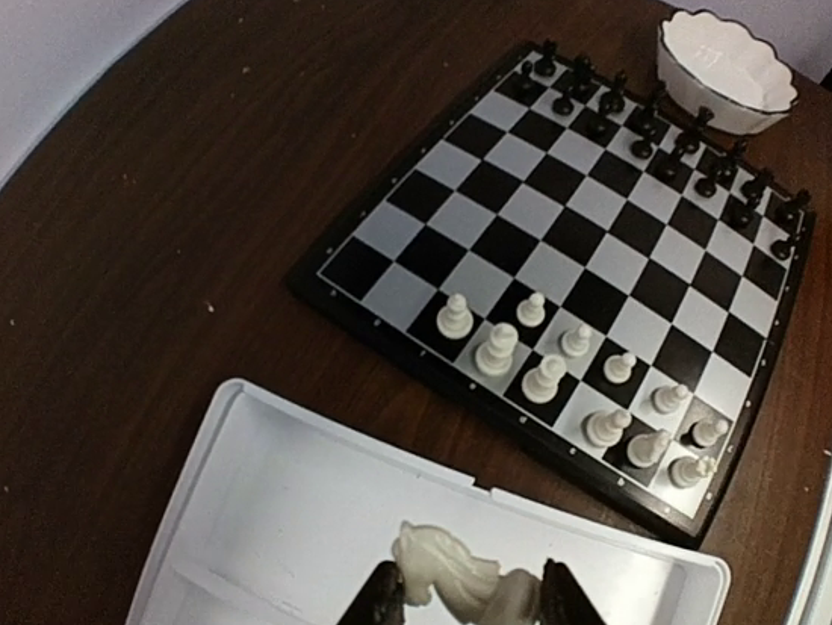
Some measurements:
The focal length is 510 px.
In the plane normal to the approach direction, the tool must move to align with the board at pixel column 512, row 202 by 2.4 cm to the right and 2.6 cm up.
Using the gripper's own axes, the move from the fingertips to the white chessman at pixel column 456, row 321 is 0.9 cm to the left, 2.3 cm down and 18.1 cm forward.
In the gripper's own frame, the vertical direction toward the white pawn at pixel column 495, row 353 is down.
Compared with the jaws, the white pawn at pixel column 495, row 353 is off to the right.
